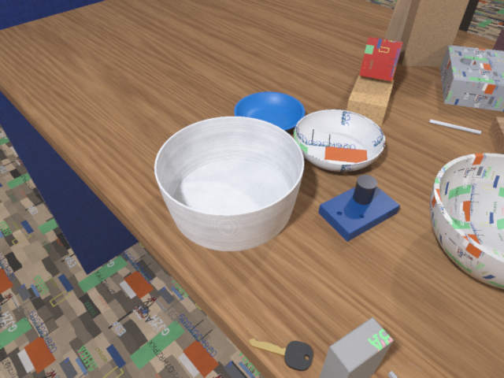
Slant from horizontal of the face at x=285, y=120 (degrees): 3°
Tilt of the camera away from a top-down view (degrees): 45°
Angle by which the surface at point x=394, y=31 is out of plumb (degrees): 15°
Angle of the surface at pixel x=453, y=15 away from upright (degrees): 0°
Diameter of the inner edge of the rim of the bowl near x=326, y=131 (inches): 3.9 inches
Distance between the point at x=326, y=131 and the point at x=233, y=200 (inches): 6.3 inches
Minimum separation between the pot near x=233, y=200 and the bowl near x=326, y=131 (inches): 0.9 inches
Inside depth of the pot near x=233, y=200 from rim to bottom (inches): 2.1 inches
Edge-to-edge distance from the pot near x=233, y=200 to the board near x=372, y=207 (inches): 1.0 inches
